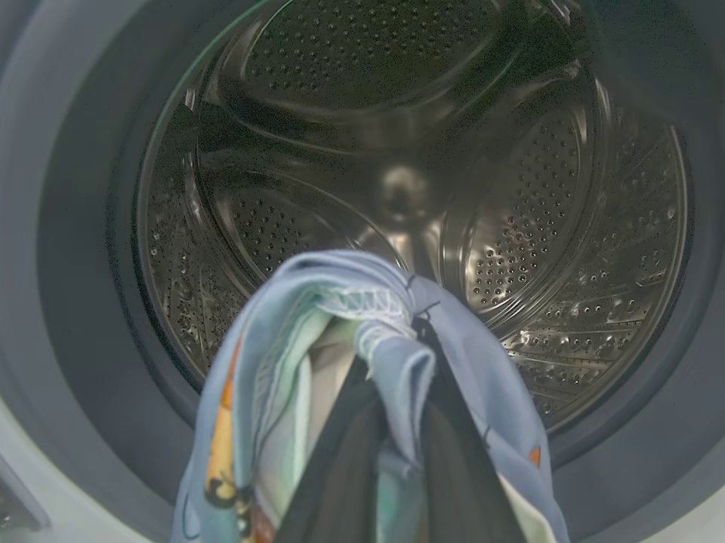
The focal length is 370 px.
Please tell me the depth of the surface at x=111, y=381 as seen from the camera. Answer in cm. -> 18.3 cm
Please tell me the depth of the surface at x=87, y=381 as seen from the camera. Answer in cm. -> 16.9 cm
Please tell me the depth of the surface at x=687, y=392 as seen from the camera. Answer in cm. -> 16.1 cm
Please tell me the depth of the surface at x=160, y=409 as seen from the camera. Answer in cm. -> 20.9 cm
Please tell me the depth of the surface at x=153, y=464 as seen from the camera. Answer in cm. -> 18.6 cm
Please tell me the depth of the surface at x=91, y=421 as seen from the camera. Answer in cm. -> 16.6 cm
